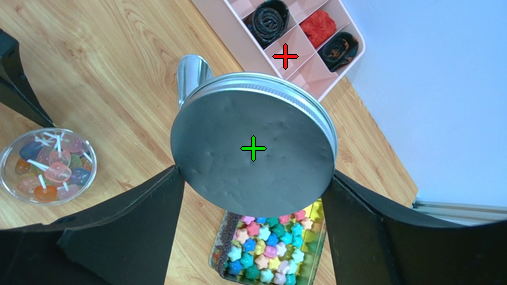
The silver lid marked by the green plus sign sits 12.0 centimeters from the camera.
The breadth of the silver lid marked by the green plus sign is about 7.8 centimeters.
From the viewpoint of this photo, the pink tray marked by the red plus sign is 50.9 centimeters away.
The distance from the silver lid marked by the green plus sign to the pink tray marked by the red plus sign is 43.1 centimeters.
